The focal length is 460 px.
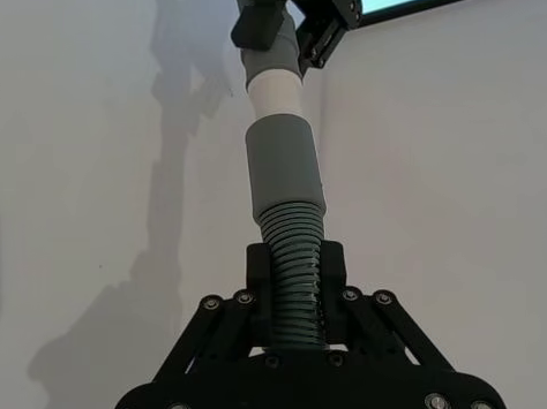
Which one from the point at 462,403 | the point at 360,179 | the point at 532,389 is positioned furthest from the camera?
the point at 360,179

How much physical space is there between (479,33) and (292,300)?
61.5 cm

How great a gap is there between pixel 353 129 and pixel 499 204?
227mm

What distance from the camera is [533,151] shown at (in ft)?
1.633

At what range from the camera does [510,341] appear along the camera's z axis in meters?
0.409

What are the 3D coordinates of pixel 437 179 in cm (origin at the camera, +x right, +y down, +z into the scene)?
(19.3, -3.0, 53.1)

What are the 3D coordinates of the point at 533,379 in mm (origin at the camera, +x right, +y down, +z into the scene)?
(226, 153, 391)

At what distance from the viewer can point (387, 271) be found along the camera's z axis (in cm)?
49.0

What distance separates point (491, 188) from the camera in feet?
1.607

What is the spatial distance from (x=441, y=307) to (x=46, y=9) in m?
0.408

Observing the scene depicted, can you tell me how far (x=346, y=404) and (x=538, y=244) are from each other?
40.7 cm

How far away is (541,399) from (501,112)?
0.330 meters

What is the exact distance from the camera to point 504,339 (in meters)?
0.412

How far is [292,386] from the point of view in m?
0.114

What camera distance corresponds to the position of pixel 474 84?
1.951ft

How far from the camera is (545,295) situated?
414 millimetres

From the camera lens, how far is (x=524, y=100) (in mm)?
550

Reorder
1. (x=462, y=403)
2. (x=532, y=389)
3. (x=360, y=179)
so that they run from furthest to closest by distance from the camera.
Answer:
(x=360, y=179)
(x=532, y=389)
(x=462, y=403)

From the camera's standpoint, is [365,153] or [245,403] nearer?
[245,403]

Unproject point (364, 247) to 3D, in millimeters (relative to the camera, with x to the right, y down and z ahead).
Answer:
(104, 49, 523)

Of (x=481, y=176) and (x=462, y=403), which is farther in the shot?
(x=481, y=176)

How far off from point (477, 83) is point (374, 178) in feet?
0.625
